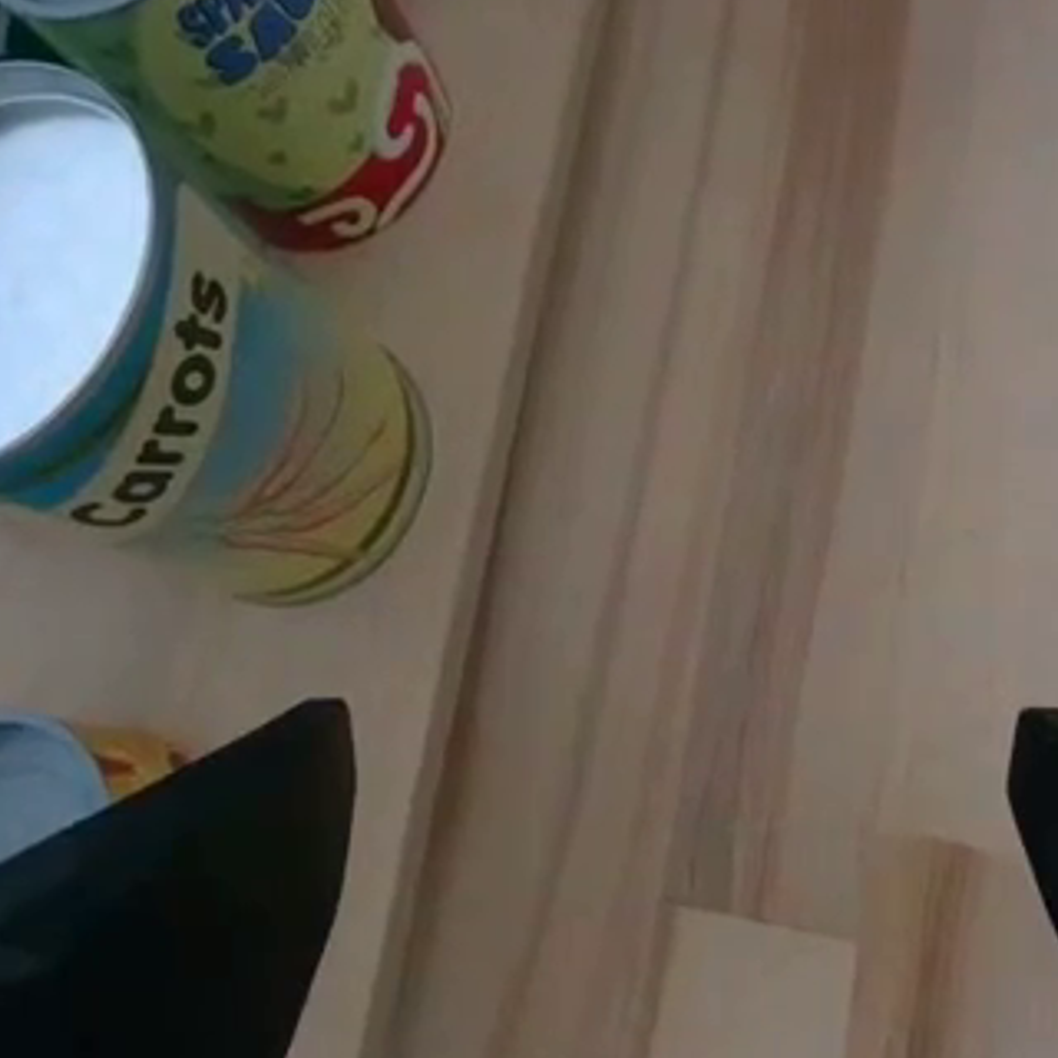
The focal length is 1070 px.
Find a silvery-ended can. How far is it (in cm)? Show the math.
Pixel: (61, 358)
Endpoints: (56, 525), (171, 180)
Apparent size = sqrt((171 - 56)**2 + (525 - 180)**2) = 364 px
Real size ~ 5.6 cm
Depth = focal length * real size / apparent size = 1070 * 5.6 / 364 = 16.5 cm
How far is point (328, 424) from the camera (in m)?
0.200
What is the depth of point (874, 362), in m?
0.268
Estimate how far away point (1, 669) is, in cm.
25.9
